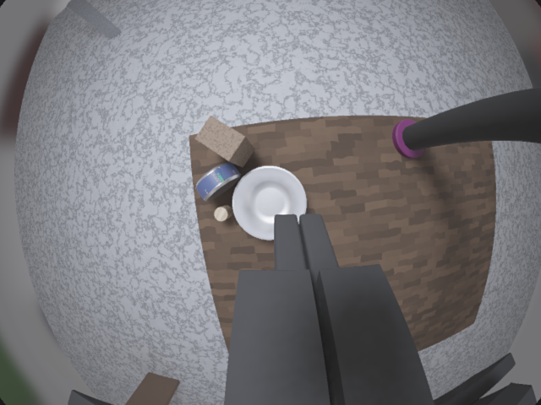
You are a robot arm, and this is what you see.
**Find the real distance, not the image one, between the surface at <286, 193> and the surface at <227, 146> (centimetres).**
16.2 centimetres

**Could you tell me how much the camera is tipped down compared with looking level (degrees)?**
84 deg

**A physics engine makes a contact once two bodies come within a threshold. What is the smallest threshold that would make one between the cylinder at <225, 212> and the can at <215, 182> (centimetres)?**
2.1 centimetres

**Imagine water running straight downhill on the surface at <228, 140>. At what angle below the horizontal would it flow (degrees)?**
0 deg

